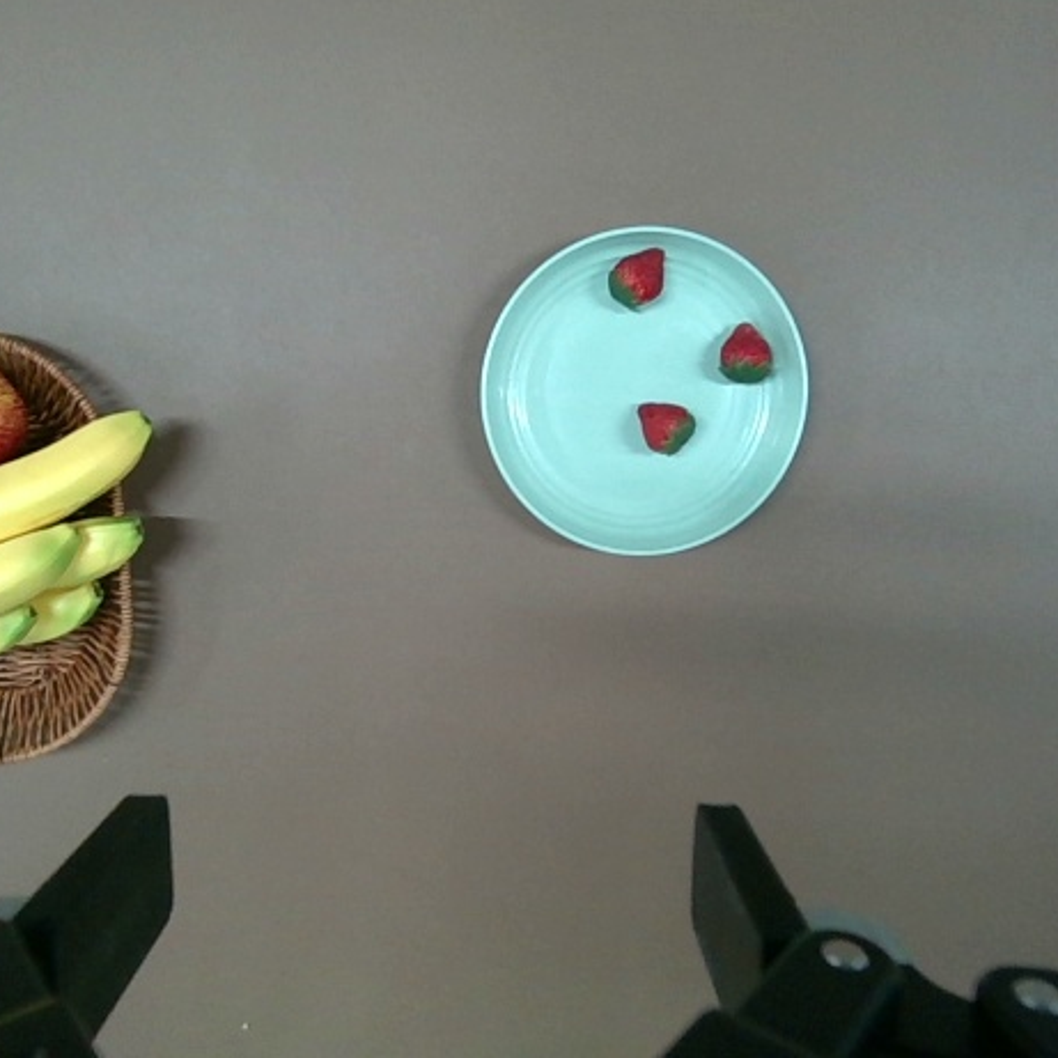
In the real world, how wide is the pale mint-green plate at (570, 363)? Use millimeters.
Approximately 197 millimeters
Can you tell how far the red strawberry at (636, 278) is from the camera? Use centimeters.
Approximately 53 centimeters
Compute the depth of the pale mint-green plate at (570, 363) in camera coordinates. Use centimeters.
Approximately 56 centimeters
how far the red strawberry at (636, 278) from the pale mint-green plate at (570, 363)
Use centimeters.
Approximately 7 centimeters
